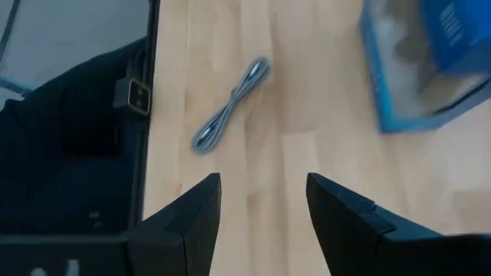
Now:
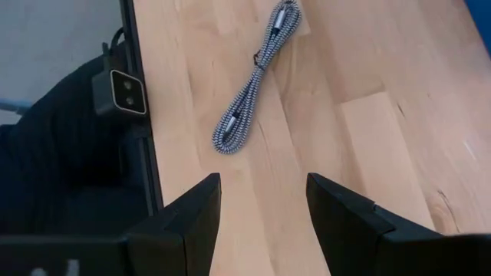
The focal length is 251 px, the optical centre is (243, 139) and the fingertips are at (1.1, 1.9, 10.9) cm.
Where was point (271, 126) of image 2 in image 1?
[234, 140]
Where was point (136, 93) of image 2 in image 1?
[144, 98]
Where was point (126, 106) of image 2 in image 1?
[136, 106]
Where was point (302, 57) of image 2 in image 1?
[265, 97]
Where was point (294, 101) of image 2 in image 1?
[253, 126]
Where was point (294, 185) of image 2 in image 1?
[242, 186]
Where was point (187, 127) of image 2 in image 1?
[175, 129]
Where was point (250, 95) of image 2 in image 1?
[223, 116]
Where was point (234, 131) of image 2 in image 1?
[207, 138]
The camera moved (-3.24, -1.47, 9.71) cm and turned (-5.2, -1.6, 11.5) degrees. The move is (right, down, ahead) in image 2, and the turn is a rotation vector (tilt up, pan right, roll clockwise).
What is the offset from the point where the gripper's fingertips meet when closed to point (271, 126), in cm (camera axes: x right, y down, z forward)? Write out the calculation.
Same point in image 1: (234, 140)
Lens distortion: small
With the camera's turn undone = (234, 140) rotated by (5.2, 1.6, -11.5) degrees = (239, 118)
Parallax in x = 239 - 271 = -32 px
Pixels from centre = 239 - 243 = -4 px
Depth = (focal length × move right - pixels from centre × move ahead) / parallax = (251 × (-3.24) - (-4) × 9.71) / (-32) = (-813.24 - (-38.84)) / (-32) = -774.4 / (-32) = 24.2 cm
Right of the camera = (x - centre x) × depth / focal length = (271 - 243) × 24.2 / 251 = 2.7 cm
Down from the camera = (y - centre y) × depth / focal length = (126 - 139) × 24.2 / 251 = -1.3 cm
From the fingertips = (right, down, depth) - fingertips = (2.7, -1.3, 24.2) - (1.1, 1.9, 10.9) = (1.6, -3.2, 13.3) cm
If I closed now, would that point be between the fingertips? no
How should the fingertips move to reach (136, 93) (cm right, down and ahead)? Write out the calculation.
Same point in image 1: (144, 98)
Lens distortion: small
With the camera's turn undone = (144, 98) rotated by (5.2, 1.6, -11.5) degrees = (142, 95)
Parallax in x = 142 - 136 = 6 px, too small to triangulate
Depth by eye ≈ 27.0 cm
Right of the camera = (x - centre x) × depth / focal length = (136 - 243) × 27.0 / 251 = -11.5 cm
Down from the camera = (y - centre y) × depth / focal length = (93 - 139) × 27.0 / 251 = -4.9 cm
From the fingertips = (right, down, depth) - fingertips = (-11.5, -4.9, 27.0) - (1.1, 1.9, 10.9) = (-12.6, -6.8, 16.1) cm
If I closed now, would that point be between the fingertips? no
